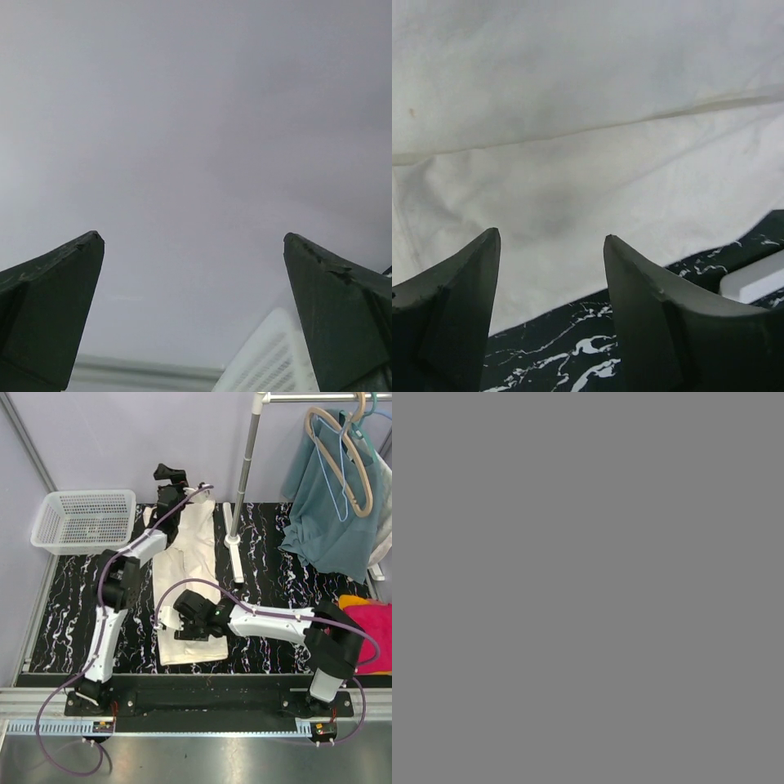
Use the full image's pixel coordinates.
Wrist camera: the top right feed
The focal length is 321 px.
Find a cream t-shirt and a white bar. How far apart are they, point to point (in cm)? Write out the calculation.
Cream t-shirt: at (558, 98), depth ≈ 17.8 cm
White bar: at (771, 278), depth ≈ 30.2 cm
Gap in the image plane ≈ 24.3 cm
Depth gap = 30.2 − 17.8 = 12.4 cm
Distance = √(gap in the image plane² + depth gap²) = √(24.3² + 12.4²) = 27.3 cm
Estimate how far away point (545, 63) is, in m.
0.17
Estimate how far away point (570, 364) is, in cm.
27.4
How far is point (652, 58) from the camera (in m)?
0.19
